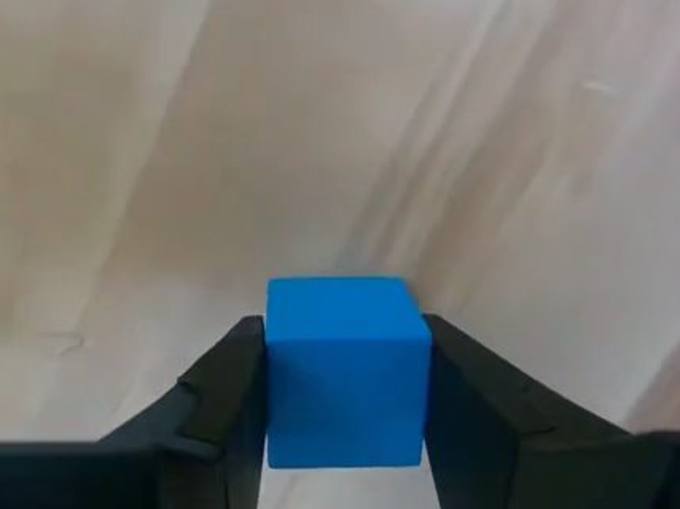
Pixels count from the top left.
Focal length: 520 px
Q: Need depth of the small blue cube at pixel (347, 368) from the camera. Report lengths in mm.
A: 92 millimetres
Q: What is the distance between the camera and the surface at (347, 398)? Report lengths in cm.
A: 9.3 centimetres
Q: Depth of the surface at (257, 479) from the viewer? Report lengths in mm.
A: 88 millimetres
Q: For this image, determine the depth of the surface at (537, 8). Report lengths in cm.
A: 10.4 centimetres
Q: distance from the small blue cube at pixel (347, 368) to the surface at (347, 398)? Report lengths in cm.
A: 0.6 centimetres
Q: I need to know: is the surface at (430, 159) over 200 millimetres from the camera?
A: no
